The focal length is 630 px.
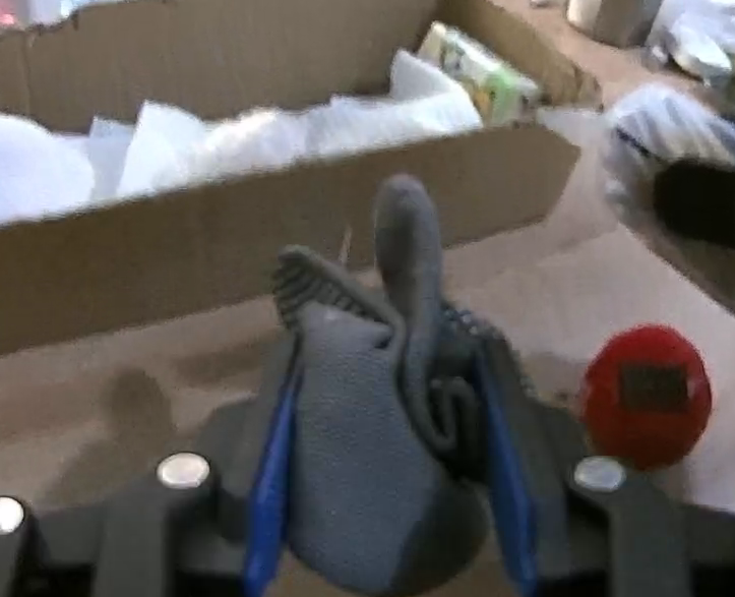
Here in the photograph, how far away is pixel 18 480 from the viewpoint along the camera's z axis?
17.1 cm

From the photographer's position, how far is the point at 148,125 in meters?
0.212

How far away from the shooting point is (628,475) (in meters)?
0.080

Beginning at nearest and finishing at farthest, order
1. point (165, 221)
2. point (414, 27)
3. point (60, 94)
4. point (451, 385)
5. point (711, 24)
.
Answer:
point (451, 385) < point (165, 221) < point (60, 94) < point (414, 27) < point (711, 24)

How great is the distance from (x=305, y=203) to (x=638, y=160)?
104 millimetres

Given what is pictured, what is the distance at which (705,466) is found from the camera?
20.4cm

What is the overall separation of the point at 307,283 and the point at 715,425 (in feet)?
0.590

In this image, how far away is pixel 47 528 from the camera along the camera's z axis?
2.98 inches

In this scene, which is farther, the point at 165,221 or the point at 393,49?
the point at 393,49

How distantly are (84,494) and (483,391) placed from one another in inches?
5.29

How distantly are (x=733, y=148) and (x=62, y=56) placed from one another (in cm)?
25.6

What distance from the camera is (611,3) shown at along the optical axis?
39.5 cm

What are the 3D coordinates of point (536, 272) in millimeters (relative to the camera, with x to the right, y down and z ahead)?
(72, -10, 259)

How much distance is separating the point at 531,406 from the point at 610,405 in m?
0.111

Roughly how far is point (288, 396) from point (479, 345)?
38 millimetres

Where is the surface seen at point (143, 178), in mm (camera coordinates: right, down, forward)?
(-75, -38, 197)

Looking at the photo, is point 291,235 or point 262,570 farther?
point 291,235

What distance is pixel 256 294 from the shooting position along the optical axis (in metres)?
0.230

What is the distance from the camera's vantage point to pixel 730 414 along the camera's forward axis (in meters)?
0.219

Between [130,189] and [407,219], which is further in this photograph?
[130,189]

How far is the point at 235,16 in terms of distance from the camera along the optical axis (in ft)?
0.852

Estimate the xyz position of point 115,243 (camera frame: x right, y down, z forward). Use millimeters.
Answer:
(-74, -14, 173)

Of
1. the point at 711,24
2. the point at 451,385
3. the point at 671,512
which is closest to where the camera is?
the point at 671,512
